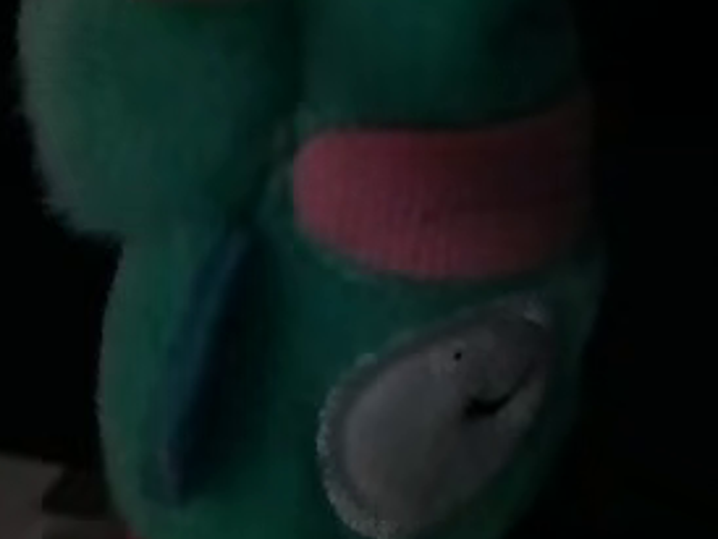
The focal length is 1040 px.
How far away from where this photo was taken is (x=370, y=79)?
0.274 ft

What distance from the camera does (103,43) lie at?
0.084 m

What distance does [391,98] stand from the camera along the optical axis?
0.084m

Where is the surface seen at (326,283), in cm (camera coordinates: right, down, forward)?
(-0.3, 0.1, 9.1)

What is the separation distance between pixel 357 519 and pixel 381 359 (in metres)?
0.022

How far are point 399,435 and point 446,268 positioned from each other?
22 millimetres

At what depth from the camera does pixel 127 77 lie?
0.085 metres

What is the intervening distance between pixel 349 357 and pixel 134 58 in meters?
0.033

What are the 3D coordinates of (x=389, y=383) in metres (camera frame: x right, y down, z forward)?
(0.003, 0.011, 0.100)

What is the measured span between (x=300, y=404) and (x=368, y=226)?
0.023m

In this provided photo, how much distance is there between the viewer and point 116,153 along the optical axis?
0.089m

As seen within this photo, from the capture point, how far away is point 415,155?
8.6cm

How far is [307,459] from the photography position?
4.14 inches

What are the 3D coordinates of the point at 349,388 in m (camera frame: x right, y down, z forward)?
(-0.001, 0.011, 0.099)

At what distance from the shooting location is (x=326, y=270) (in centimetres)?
9.0

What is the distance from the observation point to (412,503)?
0.111 m
